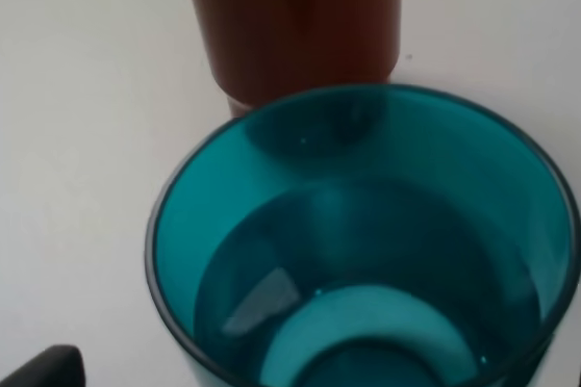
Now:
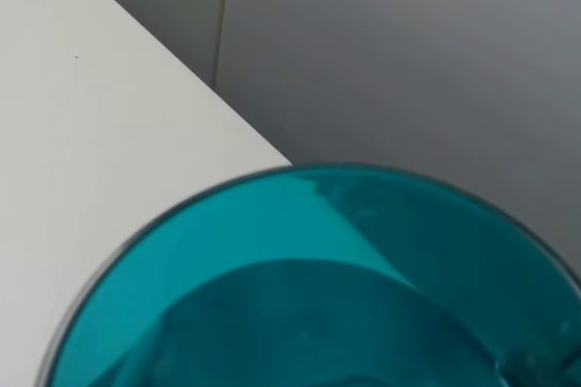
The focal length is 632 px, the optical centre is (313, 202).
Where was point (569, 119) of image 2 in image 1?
out of view
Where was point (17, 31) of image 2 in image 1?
out of view
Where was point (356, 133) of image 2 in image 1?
out of view
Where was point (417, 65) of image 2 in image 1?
out of view
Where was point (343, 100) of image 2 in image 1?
out of view
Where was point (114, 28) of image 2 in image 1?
out of view
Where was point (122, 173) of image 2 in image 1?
out of view
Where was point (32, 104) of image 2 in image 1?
out of view
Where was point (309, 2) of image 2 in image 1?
out of view
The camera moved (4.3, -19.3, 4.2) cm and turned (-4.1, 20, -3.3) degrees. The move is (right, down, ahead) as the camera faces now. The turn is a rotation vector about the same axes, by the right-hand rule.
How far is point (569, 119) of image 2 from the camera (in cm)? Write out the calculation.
In image 1: out of view, so can't triangulate
Estimated depth ~ 35.6 cm
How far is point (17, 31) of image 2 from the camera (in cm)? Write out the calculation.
In image 1: out of view, so can't triangulate
Estimated depth ~ 35.1 cm
